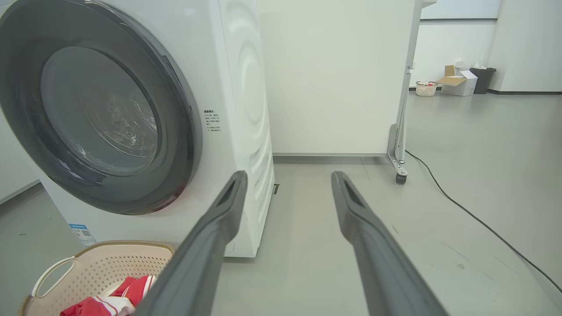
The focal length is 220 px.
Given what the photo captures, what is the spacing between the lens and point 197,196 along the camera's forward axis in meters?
0.529

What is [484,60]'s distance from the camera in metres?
2.428

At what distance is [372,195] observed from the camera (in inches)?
35.24

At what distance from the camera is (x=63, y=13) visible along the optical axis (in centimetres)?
32.0

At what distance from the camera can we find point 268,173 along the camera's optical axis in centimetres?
84.1

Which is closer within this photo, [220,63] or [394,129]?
[220,63]

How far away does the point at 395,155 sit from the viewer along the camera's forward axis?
3.376ft

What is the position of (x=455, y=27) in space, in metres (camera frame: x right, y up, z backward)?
(1.976, 1.686, -2.353)

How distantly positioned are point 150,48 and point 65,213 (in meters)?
0.590

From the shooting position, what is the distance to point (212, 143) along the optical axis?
45.5 cm

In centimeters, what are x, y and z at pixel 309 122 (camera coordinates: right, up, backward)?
(13.5, 25.1, -101.4)

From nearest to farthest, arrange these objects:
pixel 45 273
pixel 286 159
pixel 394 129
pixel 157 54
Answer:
1. pixel 157 54
2. pixel 45 273
3. pixel 394 129
4. pixel 286 159

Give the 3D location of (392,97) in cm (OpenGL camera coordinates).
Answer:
(46.0, 32.3, -88.3)

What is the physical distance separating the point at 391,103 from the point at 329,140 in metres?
0.303

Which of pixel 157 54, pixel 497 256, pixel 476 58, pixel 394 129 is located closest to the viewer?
pixel 157 54

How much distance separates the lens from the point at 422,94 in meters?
2.636

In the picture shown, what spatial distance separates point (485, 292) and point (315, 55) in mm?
917

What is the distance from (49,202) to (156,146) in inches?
40.10

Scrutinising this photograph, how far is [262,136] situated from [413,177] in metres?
0.731

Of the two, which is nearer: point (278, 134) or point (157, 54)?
point (157, 54)

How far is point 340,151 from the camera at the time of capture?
107.0cm

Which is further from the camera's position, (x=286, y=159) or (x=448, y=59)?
(x=448, y=59)

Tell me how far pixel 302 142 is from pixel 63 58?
2.829ft
